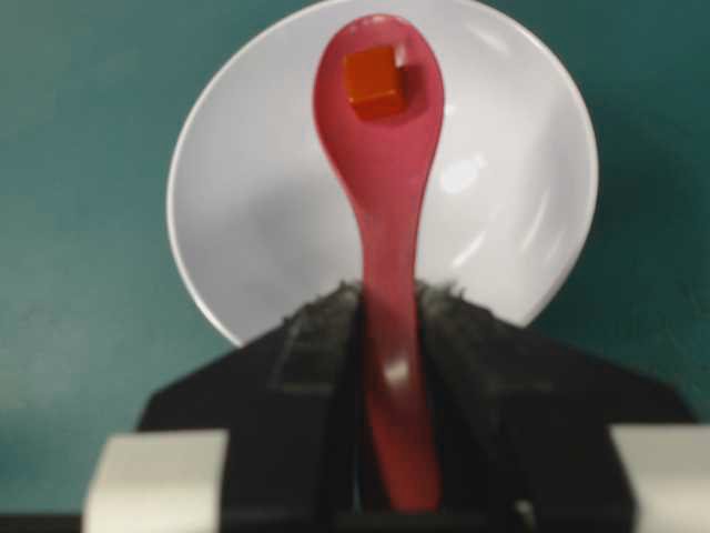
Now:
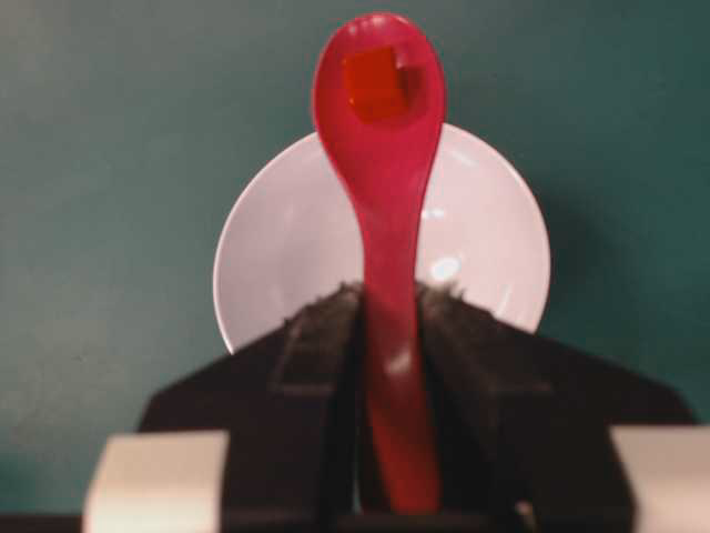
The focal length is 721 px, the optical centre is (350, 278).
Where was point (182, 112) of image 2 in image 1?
[136, 25]
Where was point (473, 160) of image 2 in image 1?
[488, 37]
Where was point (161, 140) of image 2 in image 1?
[112, 59]
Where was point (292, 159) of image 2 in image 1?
[260, 53]
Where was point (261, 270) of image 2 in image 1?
[229, 195]
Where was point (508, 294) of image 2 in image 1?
[541, 205]
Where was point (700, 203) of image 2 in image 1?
out of view
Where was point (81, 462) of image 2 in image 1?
[28, 442]
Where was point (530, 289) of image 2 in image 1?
[572, 191]
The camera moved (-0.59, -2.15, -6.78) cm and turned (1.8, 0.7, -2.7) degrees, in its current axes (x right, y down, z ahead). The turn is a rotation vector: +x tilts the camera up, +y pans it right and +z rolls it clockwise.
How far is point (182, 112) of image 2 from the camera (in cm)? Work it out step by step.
In image 1: (136, 25)
Lens distortion: small
With the camera's turn undone = (136, 25) rotated by (-1.8, -0.7, 2.7) degrees = (140, 39)
Parallax in y = 39 - 112 = -73 px
Pixels from centre = 39 - 278 = -239 px
Depth = (focal length * move down - pixels from centre * move ahead) / parallax = (721 * (-2.15) - (-239) * (-6.78)) / (-73) = (-1550.15 - 1620.42) / (-73) = -3170.57 / (-73) = 43.4 cm
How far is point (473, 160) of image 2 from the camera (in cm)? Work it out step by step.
In image 1: (488, 37)
Lens distortion: small
With the camera's turn undone = (488, 37) rotated by (-1.8, -0.7, 2.7) degrees = (488, 69)
Parallax in y = 69 - 160 = -91 px
Pixels from centre = 69 - 278 = -209 px
Depth = (focal length * move down - pixels from centre * move ahead) / parallax = (721 * (-2.15) - (-209) * (-6.78)) / (-91) = (-1550.15 - 1417.02) / (-91) = -2967.17 / (-91) = 32.6 cm
